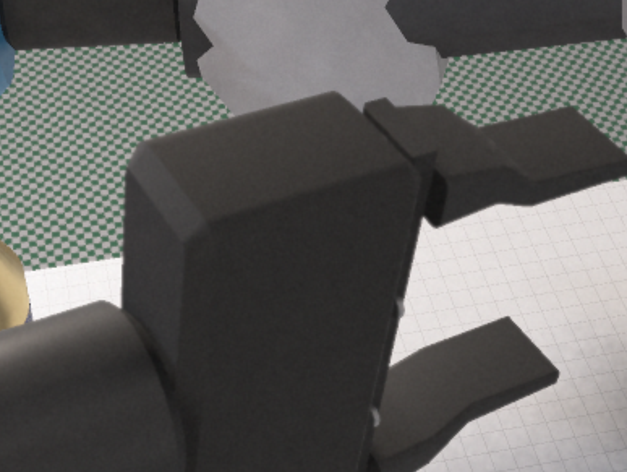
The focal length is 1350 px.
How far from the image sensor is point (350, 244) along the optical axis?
0.820ft

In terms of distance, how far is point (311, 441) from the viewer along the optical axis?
28.7 cm

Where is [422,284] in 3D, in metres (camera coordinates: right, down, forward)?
(0.056, 0.025, 0.711)

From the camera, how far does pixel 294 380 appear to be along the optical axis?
269 mm

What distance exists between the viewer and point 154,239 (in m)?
0.244

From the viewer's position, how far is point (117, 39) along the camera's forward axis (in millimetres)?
562

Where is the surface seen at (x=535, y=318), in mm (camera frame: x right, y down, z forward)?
(113, 42, 699)

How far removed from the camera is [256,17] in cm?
52.8

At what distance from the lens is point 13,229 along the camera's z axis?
1.826 m

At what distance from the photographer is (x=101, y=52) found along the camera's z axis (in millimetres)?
2073

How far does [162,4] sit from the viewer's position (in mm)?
549
